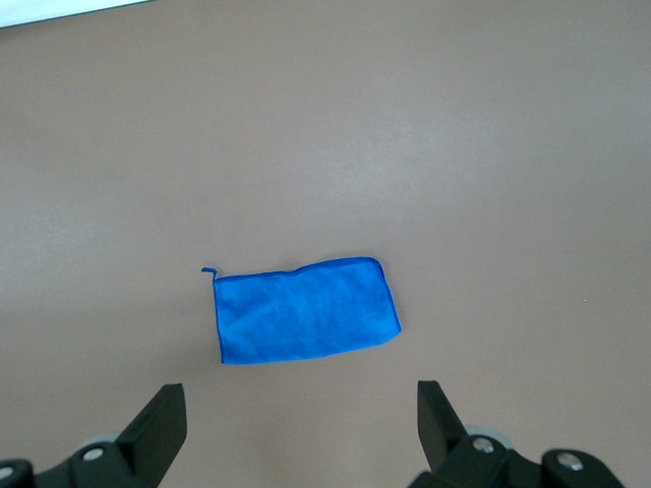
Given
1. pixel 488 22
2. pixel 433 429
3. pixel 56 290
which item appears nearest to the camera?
pixel 433 429

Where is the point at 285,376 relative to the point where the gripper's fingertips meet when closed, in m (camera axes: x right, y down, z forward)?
(-0.060, 0.157, 0.485)

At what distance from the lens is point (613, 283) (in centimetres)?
62.6

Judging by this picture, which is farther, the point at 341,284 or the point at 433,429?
the point at 341,284

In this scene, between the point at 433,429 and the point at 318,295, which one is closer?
the point at 433,429

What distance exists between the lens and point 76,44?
611 mm

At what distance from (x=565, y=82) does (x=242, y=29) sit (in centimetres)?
50.6

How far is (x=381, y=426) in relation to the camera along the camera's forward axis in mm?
652

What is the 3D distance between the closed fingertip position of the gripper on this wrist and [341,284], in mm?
468

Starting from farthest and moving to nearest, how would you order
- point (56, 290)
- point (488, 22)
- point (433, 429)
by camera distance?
point (56, 290) → point (488, 22) → point (433, 429)

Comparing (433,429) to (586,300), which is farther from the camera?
(586,300)

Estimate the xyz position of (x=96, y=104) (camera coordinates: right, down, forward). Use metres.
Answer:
(-0.367, -0.224, 0.618)

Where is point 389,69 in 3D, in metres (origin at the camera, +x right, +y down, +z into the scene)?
(0.094, -0.273, 0.607)

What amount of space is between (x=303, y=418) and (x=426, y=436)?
572 mm

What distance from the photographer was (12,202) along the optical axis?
0.632 m

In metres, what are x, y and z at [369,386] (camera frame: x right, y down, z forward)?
(0.069, 0.233, 0.648)

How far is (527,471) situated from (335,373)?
56.9 centimetres

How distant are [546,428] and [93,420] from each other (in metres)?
0.760

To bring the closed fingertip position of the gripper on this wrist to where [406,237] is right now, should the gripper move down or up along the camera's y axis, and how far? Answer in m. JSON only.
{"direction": "up", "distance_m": 0.073}

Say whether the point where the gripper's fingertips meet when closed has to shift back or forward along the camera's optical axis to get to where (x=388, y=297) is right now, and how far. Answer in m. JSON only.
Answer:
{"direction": "forward", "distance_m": 0.464}

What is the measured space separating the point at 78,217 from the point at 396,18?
1.944 ft

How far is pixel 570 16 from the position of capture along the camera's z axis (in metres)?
0.597

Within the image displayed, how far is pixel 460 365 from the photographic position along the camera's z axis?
642mm

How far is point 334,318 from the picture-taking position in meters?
0.635

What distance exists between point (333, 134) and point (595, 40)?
427 mm

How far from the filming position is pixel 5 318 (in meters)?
0.648

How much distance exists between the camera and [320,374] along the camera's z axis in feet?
2.125
